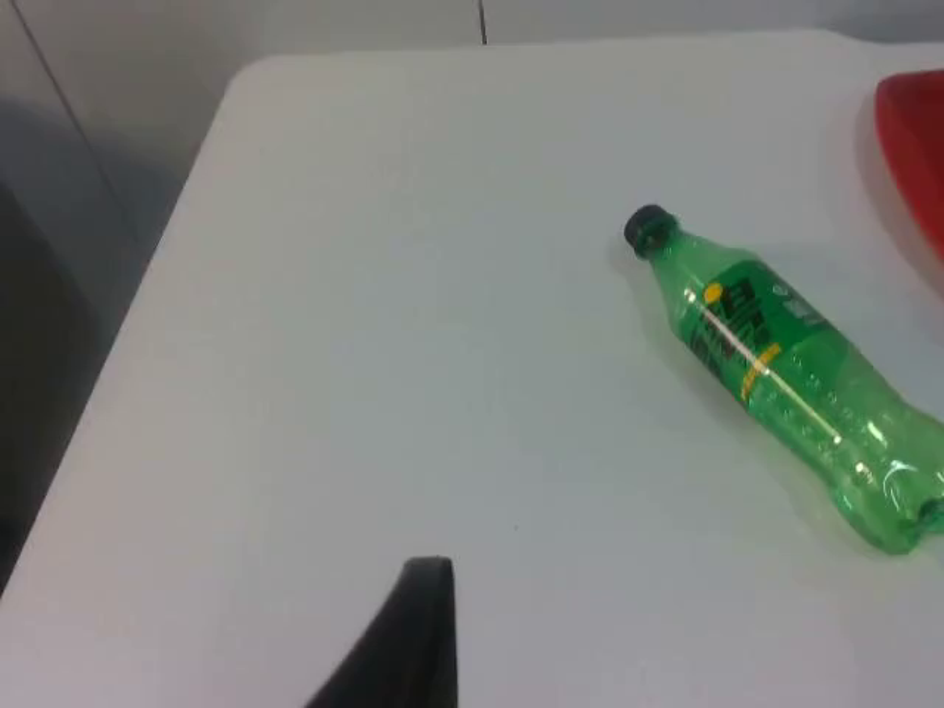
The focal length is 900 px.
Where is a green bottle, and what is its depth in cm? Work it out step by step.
Position in the image: (772, 350)
Endpoints: (747, 411), (836, 329)
Span in the image = sqrt((836 - 747)**2 + (411 - 329)**2) = 121 px
Actual span ~ 5.9 cm
Distance from the camera = focal length * actual span / span in the image = 900 * 5.9 / 121 = 43.9 cm
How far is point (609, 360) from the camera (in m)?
0.524
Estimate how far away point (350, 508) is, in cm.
47.7
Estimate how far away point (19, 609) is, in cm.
45.7
